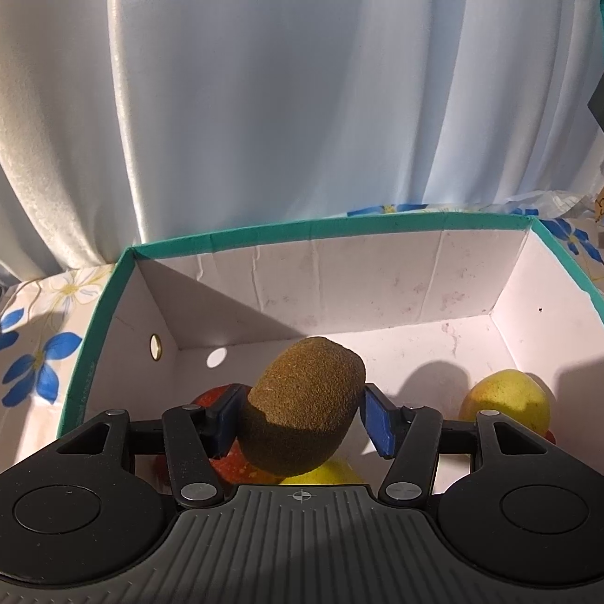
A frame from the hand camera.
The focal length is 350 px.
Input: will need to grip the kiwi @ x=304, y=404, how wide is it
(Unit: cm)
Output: around 4.0 cm
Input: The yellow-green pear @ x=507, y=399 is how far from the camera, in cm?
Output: around 16.9 cm
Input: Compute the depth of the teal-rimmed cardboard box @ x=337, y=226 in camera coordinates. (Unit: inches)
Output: around 8.1 in
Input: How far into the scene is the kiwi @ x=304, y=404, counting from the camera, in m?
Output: around 0.123 m
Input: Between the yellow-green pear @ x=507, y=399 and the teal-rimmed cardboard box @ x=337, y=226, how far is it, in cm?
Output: around 14.5 cm
